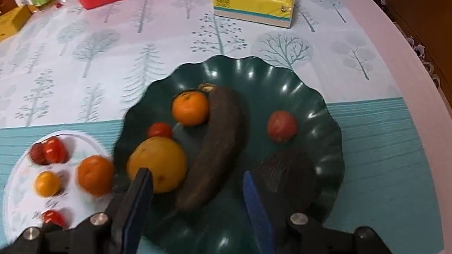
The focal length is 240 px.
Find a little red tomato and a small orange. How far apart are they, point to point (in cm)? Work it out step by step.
Little red tomato: pixel (160, 131), depth: about 24.3 cm
Small orange: pixel (191, 109), depth: about 24.8 cm
Offset in the image plane: about 3.9 cm
Depth offset = 24.8 - 24.3 = 0.5 cm
Total distance = sqrt(offset in the image plane^2 + depth offset^2) = sqrt(3.9^2 + 0.5^2) = 3.9 cm
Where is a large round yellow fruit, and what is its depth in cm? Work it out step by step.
Position in the image: (158, 163)
Edge pixels: (134, 149), (184, 178)
Span in the image = sqrt((184 - 134)^2 + (178 - 149)^2) = 58 px
Physical span: about 5.3 cm
Depth = focal length * physical span / span in the image = 240 * 5.3 / 58 = 21.9 cm
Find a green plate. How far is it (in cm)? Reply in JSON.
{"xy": [325, 116], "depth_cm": 23.0}
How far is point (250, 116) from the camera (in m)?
0.264
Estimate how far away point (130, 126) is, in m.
0.261
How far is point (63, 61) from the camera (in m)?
0.390
